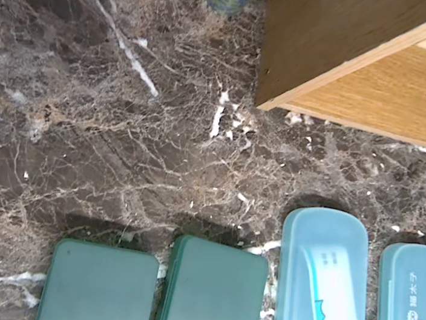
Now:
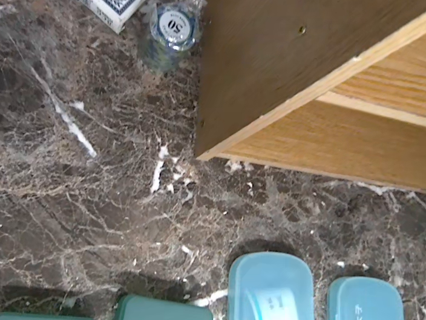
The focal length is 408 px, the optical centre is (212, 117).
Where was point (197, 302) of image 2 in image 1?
[251, 250]
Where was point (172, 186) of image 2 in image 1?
[231, 133]
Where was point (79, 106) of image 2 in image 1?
[143, 43]
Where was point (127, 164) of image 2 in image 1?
[188, 107]
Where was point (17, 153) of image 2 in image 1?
[81, 86]
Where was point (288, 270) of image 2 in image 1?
[344, 228]
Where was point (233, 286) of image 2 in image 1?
[287, 239]
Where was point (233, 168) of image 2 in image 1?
[293, 120]
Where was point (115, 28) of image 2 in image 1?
out of view
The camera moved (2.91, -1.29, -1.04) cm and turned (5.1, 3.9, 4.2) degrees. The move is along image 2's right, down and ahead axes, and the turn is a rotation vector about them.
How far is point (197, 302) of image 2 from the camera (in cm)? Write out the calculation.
Same point in image 1: (251, 250)
Lens distortion: small, but non-square pixels can throw off triangulation
Depth ≈ 32.9 cm
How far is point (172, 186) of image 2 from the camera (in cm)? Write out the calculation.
Same point in image 1: (231, 133)
Lens distortion: small, but non-square pixels can throw off triangulation
Depth ≈ 34.9 cm
